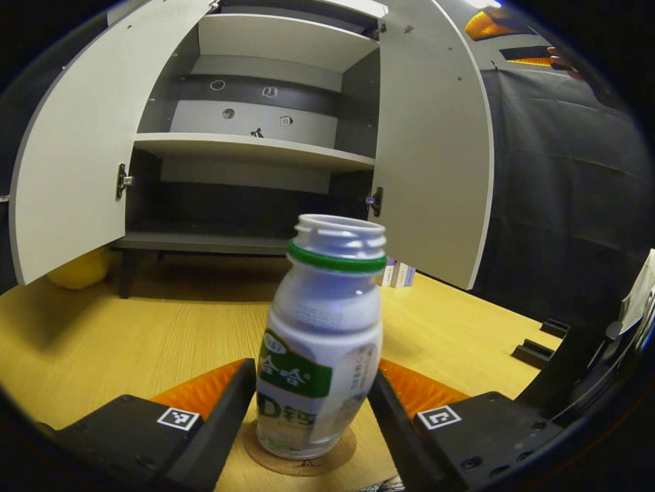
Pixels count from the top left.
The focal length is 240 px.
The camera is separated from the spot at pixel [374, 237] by 9.2 cm.
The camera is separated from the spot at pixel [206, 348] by 25.6 cm.
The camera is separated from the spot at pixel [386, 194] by 42.4 cm.
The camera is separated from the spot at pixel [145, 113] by 28.9 cm.
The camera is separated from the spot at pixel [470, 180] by 26.0 cm.
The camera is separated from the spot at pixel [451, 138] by 27.9 cm.
